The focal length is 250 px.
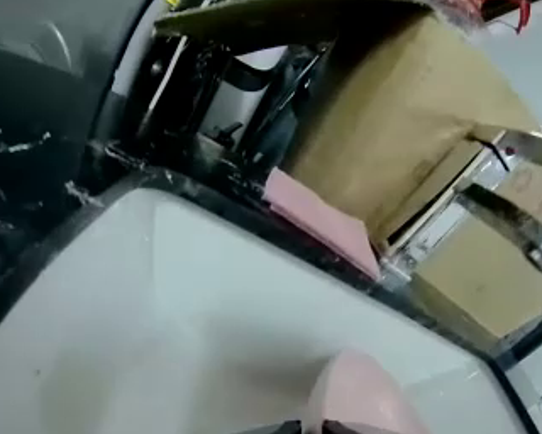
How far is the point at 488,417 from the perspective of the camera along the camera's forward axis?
176 mm

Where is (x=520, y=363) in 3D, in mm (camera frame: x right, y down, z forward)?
(1331, 688, 821)

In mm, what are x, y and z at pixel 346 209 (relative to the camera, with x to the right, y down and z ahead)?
(84, -11, 287)

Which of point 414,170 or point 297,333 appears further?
point 414,170

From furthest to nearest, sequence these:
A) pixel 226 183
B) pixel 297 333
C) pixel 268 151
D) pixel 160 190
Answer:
pixel 268 151, pixel 297 333, pixel 226 183, pixel 160 190

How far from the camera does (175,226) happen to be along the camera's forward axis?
0.155m

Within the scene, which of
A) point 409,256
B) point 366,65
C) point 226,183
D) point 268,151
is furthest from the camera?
point 268,151

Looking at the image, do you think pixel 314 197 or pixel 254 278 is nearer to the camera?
pixel 254 278

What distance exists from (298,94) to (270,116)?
219mm

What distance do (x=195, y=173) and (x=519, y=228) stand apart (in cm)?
21.8

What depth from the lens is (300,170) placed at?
0.348 meters

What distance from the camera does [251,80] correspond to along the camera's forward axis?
1.018m

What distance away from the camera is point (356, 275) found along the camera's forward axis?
6.91 inches

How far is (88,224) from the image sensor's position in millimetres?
84

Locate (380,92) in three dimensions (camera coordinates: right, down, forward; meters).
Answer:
(0.104, -0.130, 0.245)

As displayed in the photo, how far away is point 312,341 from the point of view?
19.7 cm

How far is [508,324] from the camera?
13.94 inches

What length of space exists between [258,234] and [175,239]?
0.170 ft

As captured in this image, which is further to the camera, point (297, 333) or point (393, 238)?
point (393, 238)

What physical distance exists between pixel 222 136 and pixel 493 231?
732 mm

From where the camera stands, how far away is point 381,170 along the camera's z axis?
0.853 feet

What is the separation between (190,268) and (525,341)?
1725mm

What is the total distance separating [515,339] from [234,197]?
57.29 inches
